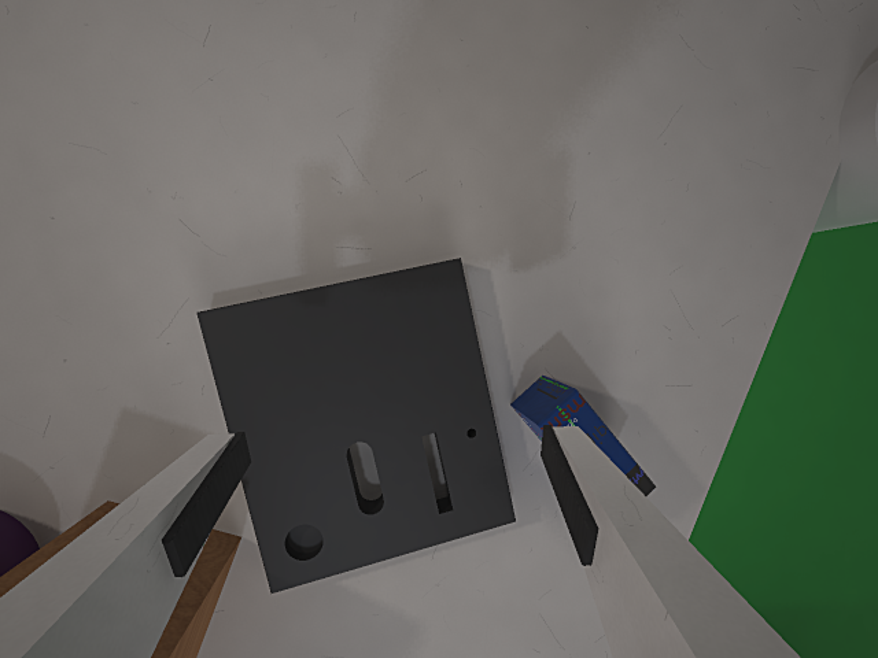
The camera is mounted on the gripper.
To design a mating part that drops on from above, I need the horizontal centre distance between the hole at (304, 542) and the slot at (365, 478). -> roughly 3.8 cm
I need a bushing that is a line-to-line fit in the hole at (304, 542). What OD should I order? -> roughly 1.7 cm
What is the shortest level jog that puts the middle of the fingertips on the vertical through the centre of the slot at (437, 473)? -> roughly 4.6 cm
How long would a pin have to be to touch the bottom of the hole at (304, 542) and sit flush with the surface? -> roughly 0.6 cm
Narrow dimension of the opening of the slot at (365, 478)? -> roughly 1.2 cm
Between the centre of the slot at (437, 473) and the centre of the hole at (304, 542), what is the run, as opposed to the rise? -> roughly 6.6 cm
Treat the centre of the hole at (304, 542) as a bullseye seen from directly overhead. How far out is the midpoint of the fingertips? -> roughly 7.8 cm
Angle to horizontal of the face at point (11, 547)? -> roughly 80 degrees
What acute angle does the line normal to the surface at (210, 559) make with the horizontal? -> roughly 0 degrees
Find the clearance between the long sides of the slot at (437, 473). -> roughly 0.7 cm
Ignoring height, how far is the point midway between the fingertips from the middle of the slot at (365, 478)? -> roughly 4.2 cm
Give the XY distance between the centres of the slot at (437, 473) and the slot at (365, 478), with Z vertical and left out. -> roughly 3.3 cm
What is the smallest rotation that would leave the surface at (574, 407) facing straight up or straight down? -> roughly 0 degrees
